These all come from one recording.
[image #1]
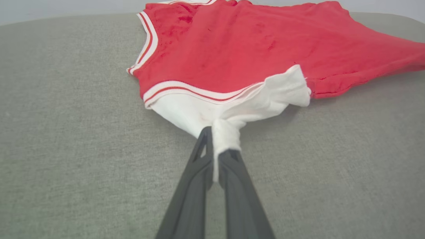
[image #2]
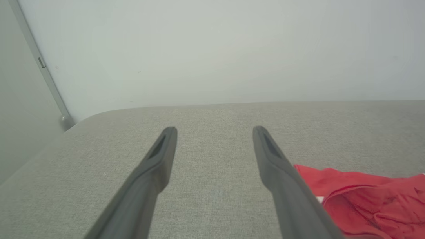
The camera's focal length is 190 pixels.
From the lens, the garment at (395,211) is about 177 mm away.
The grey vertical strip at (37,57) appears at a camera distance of 666 mm.
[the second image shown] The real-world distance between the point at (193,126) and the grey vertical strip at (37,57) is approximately 667 mm.
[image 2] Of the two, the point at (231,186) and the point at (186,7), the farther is the point at (186,7).
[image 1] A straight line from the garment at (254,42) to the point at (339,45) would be 141 mm long.
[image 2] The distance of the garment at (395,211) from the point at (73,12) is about 866 mm.
